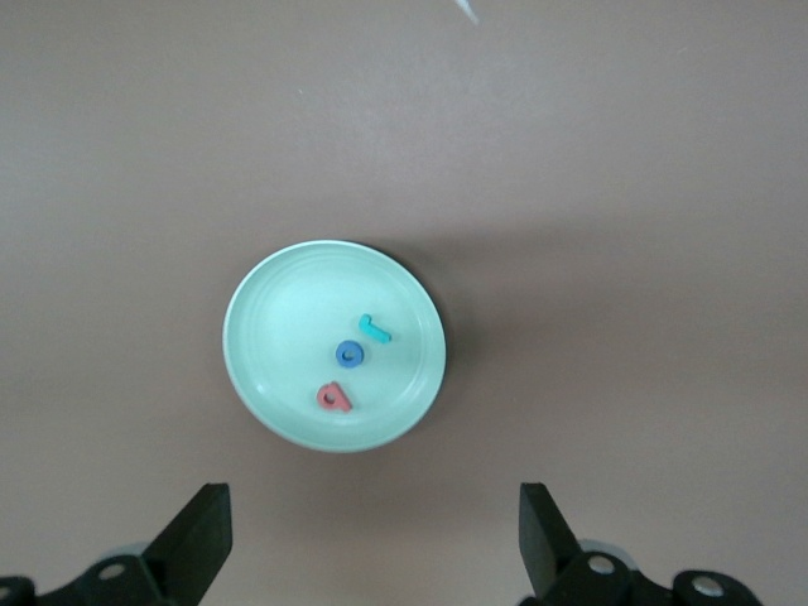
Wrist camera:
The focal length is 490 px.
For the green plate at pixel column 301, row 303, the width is 19.6 cm.
